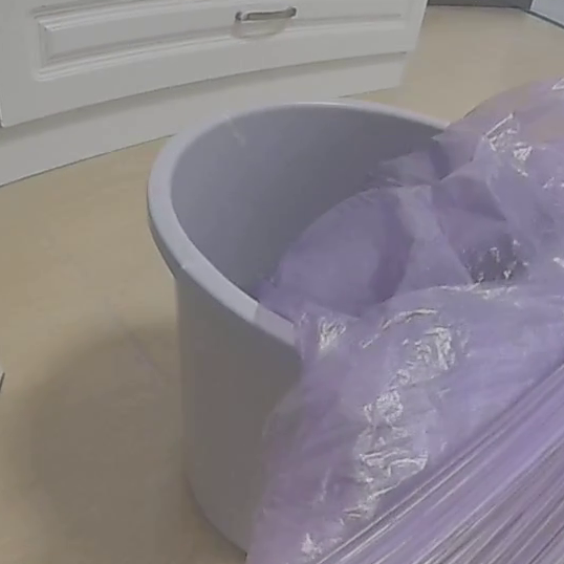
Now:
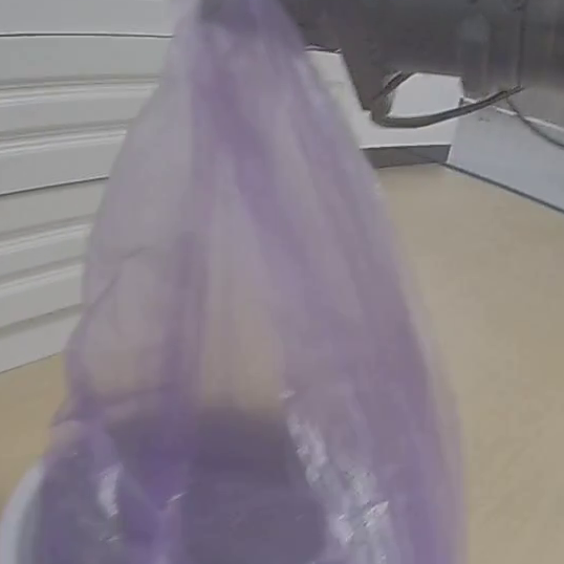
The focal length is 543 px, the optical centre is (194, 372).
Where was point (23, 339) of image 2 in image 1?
[106, 123]
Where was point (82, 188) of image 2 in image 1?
out of view
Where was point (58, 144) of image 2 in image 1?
out of view
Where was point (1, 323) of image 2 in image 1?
[84, 102]
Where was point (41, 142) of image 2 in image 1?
out of view
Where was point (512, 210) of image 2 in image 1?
out of view
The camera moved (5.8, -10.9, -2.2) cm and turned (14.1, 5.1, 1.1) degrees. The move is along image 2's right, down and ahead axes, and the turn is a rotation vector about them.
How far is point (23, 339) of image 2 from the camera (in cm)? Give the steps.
In image 1: (106, 123)
Lens distortion: too large to triangulate
Depth: about 76.0 cm
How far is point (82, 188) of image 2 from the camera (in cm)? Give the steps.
In image 1: out of view, so can't triangulate
Depth: about 68.2 cm
